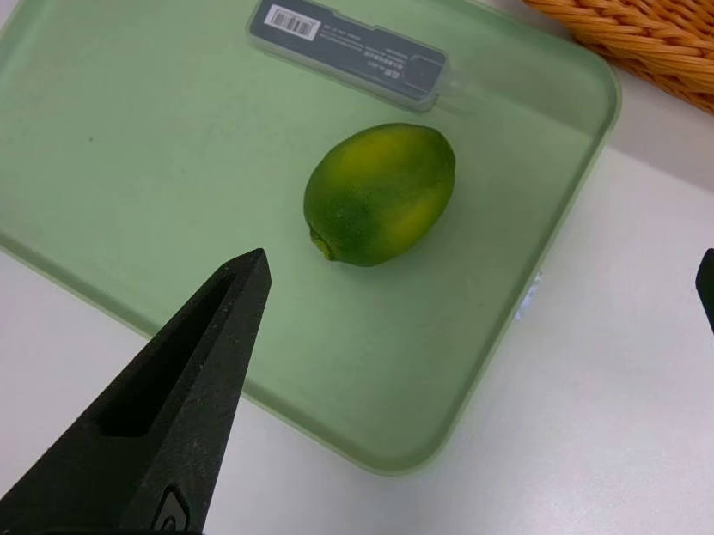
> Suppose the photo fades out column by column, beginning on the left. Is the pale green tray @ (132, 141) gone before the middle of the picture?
yes
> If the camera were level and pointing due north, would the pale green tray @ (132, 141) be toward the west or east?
west
